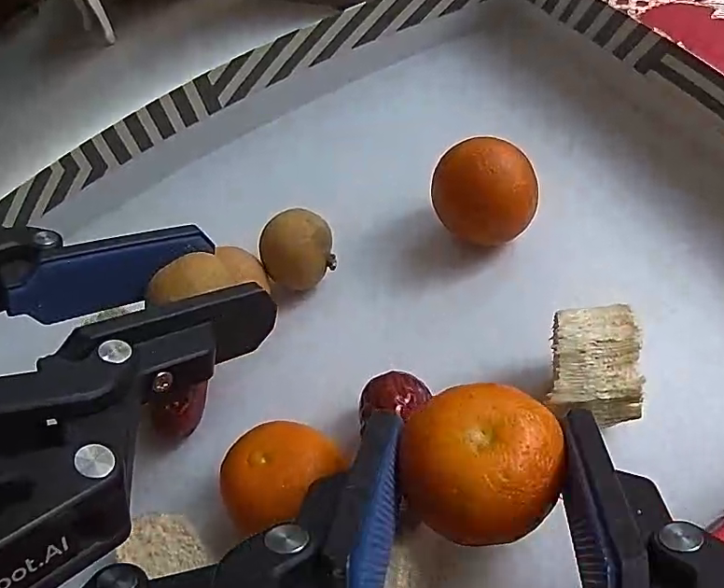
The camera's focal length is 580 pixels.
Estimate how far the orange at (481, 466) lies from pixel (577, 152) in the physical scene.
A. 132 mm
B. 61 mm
A.
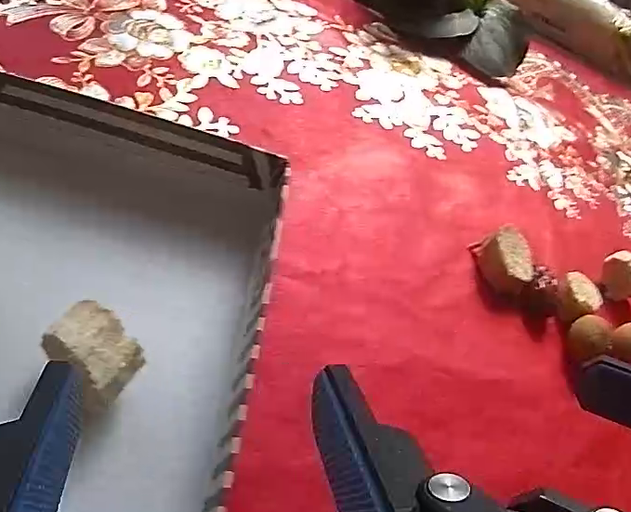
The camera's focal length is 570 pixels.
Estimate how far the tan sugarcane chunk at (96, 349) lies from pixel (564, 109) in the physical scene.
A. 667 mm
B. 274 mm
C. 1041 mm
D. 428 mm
D.
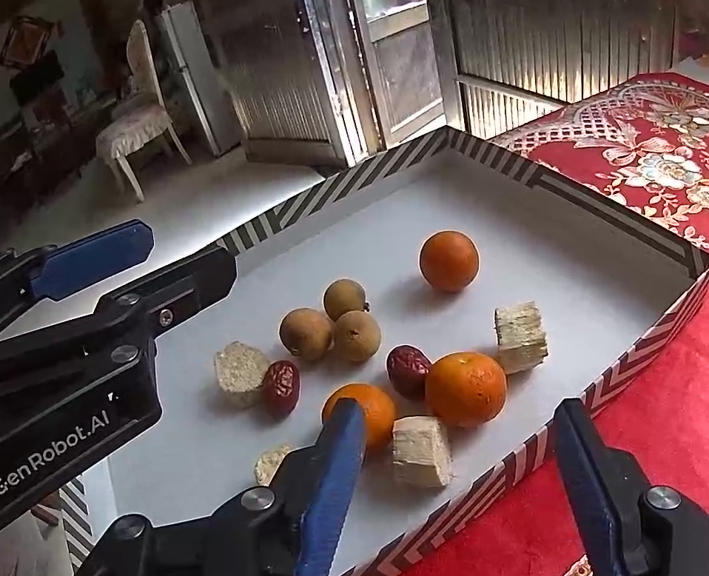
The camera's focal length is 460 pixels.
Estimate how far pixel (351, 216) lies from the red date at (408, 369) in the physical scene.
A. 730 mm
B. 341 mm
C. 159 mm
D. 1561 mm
C.
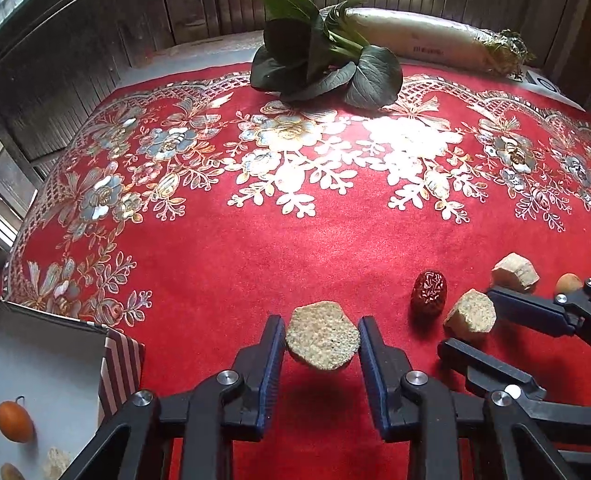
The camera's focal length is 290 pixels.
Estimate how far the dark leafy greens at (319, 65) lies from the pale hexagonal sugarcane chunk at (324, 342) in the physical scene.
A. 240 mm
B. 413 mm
A.
